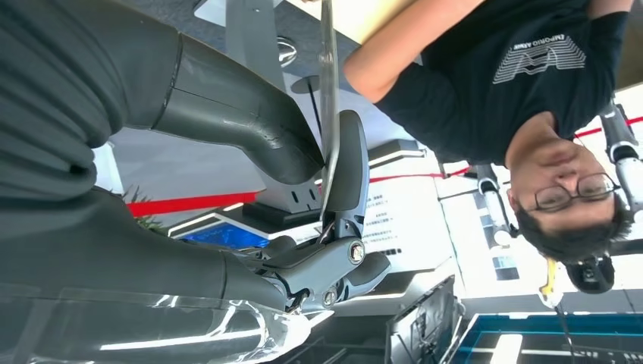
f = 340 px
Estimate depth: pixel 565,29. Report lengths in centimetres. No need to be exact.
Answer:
76 cm
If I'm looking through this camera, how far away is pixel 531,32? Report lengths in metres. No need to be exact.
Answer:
0.76 m
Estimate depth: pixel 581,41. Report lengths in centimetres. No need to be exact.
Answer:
76 cm
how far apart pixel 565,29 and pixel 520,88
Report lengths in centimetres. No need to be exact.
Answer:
16 cm
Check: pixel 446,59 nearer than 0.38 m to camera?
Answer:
No
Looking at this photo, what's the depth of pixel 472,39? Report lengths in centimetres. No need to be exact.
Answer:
78 cm
